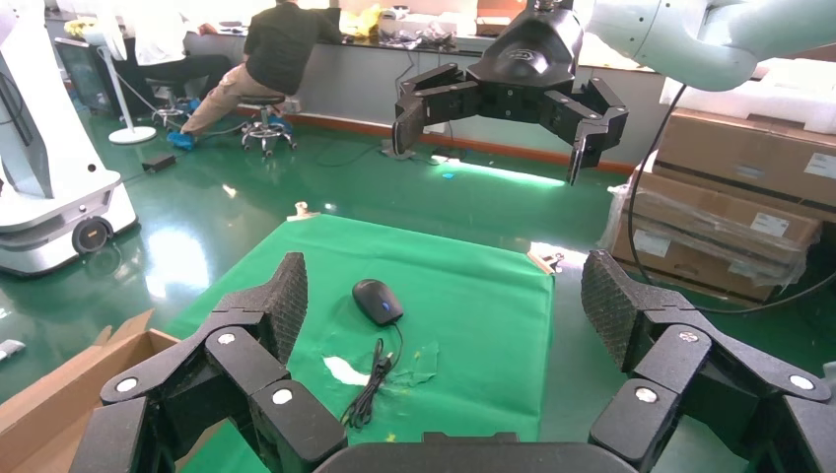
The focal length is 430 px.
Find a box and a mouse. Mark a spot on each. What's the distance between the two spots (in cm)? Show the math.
Box: pixel (758, 160), depth ≈ 159.8 cm
Mouse: pixel (376, 300), depth ≈ 72.0 cm
Difference across the image ≈ 140.9 cm
Depth difference = 159.8 − 72.0 = 87.8 cm
Straight-line distance = √(difference across the image² + depth difference²) = √(140.9² + 87.8²) = 166.0 cm
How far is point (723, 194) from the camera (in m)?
1.689
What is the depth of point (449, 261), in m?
0.859
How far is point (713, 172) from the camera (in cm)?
169.2
